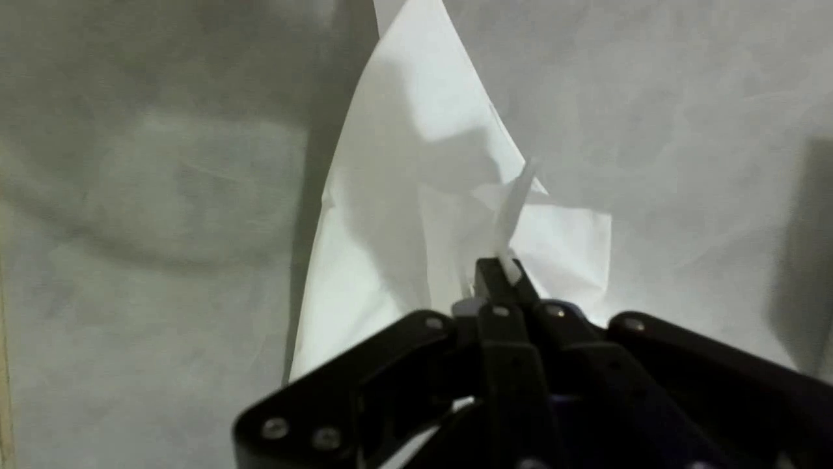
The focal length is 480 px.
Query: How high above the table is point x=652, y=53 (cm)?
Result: 0.0 centimetres.
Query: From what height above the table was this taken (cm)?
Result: 30.4 centimetres.
